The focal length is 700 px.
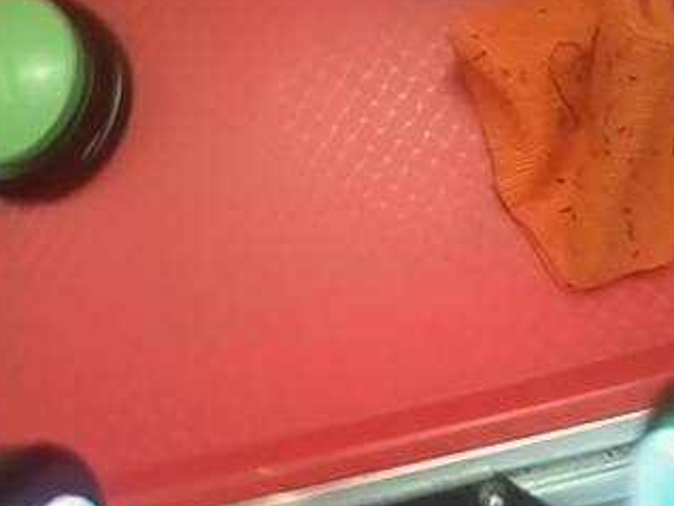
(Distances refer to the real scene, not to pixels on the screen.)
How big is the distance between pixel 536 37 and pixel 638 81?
60mm

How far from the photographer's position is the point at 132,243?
0.297 metres

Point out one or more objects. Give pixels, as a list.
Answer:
- cloth [585, 130]

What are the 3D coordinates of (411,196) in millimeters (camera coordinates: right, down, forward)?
(30, -23, 284)

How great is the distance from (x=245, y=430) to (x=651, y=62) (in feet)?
0.657

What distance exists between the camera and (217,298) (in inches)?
11.42

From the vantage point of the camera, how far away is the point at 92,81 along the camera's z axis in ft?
0.924

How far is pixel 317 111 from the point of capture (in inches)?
11.54

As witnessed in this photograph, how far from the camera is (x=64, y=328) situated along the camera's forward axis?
297mm

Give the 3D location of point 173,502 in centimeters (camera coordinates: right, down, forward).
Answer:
(-6.4, 9.7, 27.5)

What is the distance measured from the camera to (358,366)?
280mm

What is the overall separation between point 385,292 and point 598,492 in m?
0.111

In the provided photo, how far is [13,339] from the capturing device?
0.300 metres

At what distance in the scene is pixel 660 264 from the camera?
0.261 meters

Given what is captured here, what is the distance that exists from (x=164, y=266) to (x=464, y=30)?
6.00 inches
